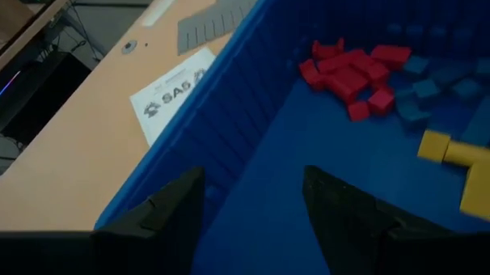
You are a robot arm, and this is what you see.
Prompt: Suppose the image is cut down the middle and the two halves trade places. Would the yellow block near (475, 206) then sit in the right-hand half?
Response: no

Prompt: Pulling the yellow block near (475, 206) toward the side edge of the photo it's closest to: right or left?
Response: right

